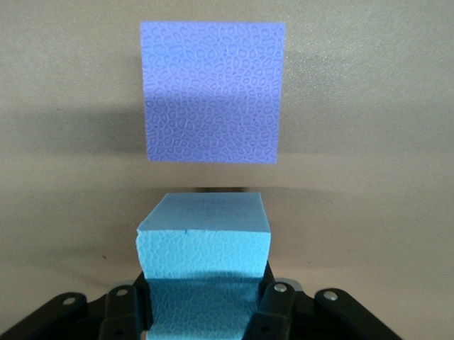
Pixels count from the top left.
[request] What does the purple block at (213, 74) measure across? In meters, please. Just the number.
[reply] 0.056
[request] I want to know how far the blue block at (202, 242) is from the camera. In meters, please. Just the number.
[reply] 0.118
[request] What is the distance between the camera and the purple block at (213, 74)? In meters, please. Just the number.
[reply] 0.110
